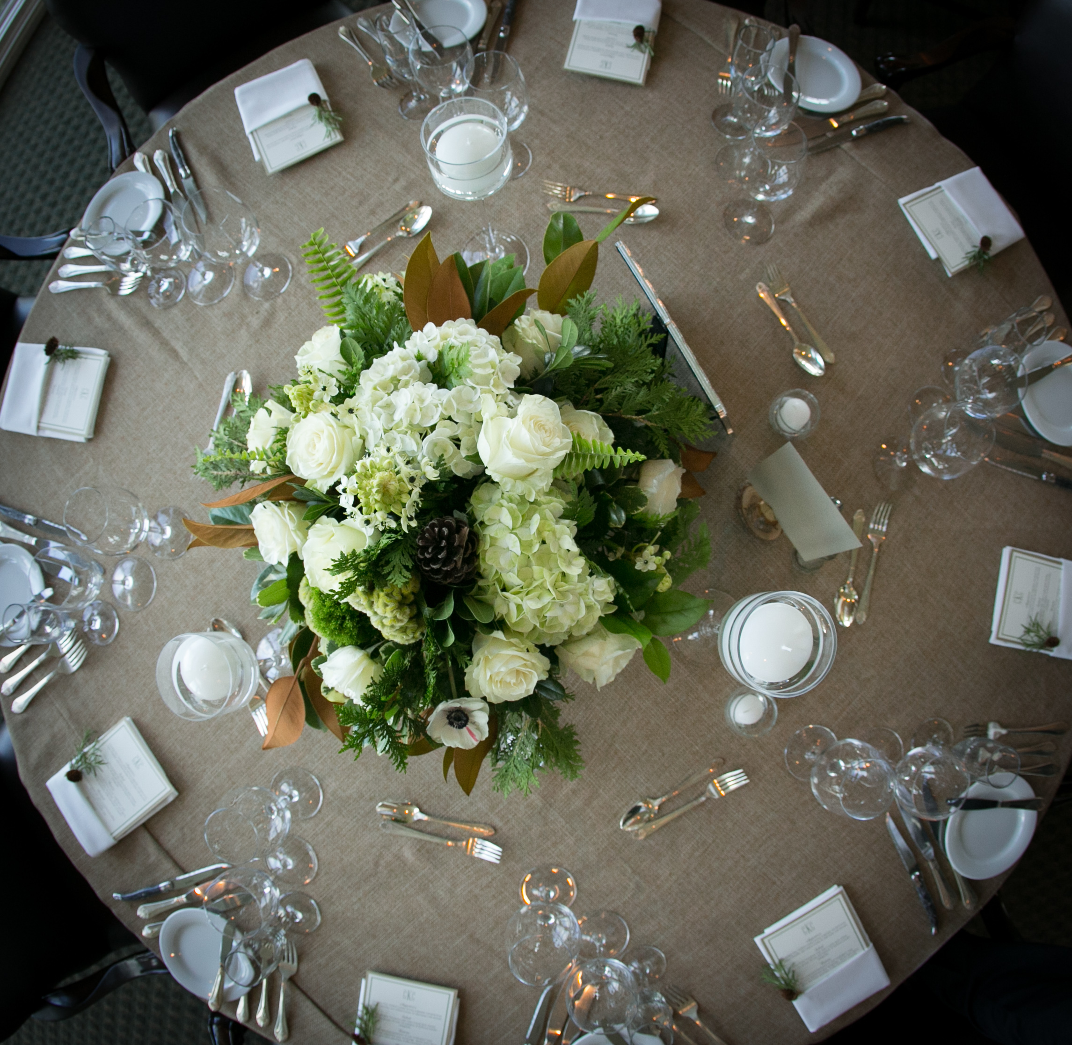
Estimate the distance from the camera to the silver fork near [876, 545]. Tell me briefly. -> Close to 139 cm.
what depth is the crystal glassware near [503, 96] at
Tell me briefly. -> Roughly 148 cm.
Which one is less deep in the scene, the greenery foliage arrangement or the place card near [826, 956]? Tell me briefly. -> The greenery foliage arrangement, I think.
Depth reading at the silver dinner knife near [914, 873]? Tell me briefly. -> 134 cm or so.
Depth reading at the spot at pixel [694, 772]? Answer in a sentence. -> It's 137 cm away.
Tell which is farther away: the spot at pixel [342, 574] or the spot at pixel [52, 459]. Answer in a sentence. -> I think the spot at pixel [52, 459].
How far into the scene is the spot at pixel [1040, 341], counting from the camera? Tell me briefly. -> 141 cm from the camera.
